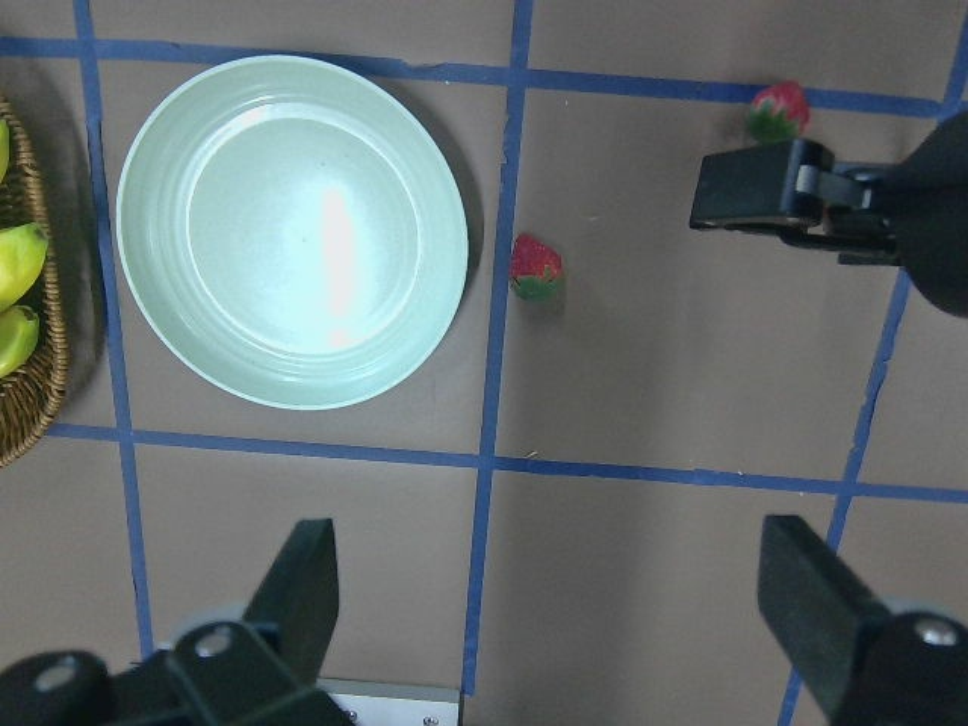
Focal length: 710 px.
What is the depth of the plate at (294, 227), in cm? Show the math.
Physical size ≈ 19.6 cm
Edge pixels: (291, 56), (291, 407)
Size in pixels = 407 - 56 = 351 px
Distance from the camera = focal length * physical size / size in pixels = 710 * 19.6 / 351 = 39.6 cm
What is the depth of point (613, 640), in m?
0.506
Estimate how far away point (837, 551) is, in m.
0.478
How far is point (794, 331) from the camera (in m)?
0.429
